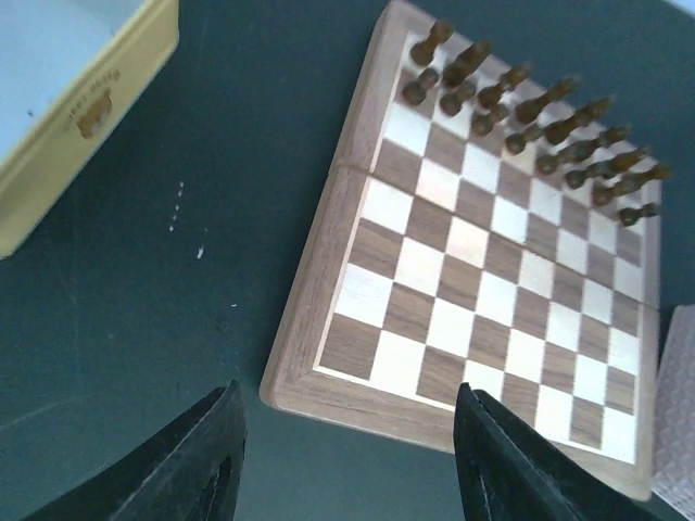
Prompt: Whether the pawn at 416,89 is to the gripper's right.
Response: Yes.

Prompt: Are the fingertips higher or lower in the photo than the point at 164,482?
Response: Higher.

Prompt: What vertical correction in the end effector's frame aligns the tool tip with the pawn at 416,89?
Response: 0.054 m up.

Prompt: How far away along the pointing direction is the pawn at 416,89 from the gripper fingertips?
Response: 0.228 m.

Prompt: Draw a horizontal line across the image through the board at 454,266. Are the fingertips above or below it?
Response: Below.

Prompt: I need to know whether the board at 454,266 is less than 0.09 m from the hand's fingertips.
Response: No.

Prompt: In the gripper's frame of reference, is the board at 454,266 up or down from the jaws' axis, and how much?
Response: 0.048 m down.

